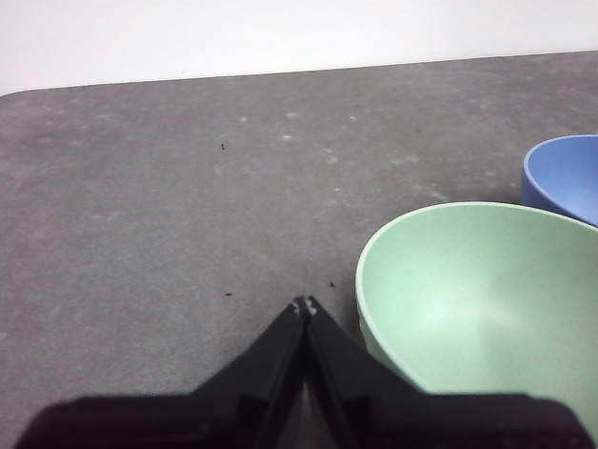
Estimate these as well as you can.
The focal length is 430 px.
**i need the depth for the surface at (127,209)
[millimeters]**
404

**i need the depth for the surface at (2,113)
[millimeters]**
622

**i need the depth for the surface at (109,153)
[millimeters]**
503

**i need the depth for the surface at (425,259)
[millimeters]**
258

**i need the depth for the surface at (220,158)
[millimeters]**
486

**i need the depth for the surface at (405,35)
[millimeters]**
745

